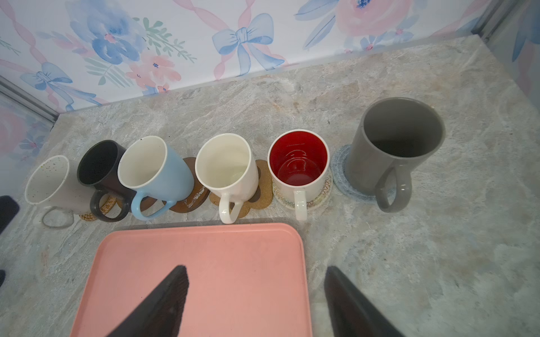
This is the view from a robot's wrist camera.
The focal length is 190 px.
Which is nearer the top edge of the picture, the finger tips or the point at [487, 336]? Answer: The finger tips.
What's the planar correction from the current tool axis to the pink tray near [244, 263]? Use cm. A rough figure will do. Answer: Left 2 centimeters, then down 18 centimeters.
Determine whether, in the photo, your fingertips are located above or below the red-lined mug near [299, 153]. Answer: Below.
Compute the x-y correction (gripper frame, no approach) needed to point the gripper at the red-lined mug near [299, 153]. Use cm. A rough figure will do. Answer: Right 7 centimeters, then down 3 centimeters.
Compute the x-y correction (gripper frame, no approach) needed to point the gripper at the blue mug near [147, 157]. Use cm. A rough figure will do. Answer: Left 19 centimeters, then down 4 centimeters.
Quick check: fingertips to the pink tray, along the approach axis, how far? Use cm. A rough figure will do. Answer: 15 centimeters.
